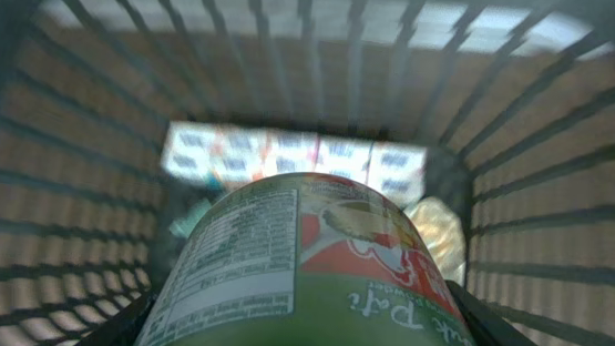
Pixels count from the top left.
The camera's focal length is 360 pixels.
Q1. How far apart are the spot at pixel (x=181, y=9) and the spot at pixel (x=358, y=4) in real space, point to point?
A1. 13.5 centimeters

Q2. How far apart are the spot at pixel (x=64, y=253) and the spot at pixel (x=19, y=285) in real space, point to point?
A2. 4.1 centimeters

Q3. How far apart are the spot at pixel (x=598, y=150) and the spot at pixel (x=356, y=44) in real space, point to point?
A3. 17.5 centimeters

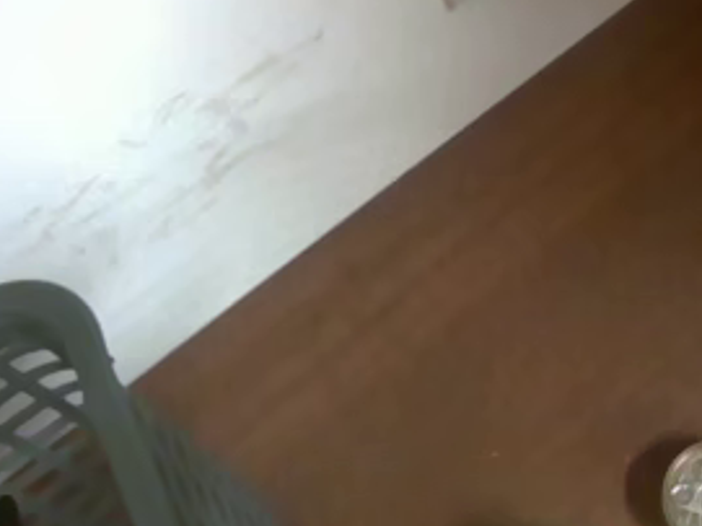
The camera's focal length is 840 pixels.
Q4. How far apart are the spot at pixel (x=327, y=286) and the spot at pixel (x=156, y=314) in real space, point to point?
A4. 14.3 centimeters

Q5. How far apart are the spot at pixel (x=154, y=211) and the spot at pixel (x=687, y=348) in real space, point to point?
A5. 40.8 centimeters

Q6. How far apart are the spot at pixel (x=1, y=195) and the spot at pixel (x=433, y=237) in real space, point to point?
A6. 32.7 centimeters

